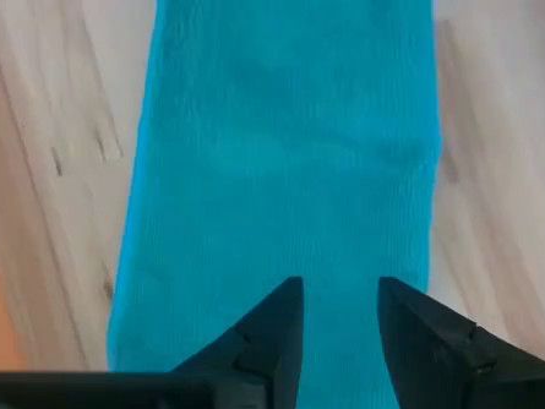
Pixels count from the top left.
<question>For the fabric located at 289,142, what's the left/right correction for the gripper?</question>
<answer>Left: 2cm</answer>
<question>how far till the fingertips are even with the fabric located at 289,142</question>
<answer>~12cm</answer>
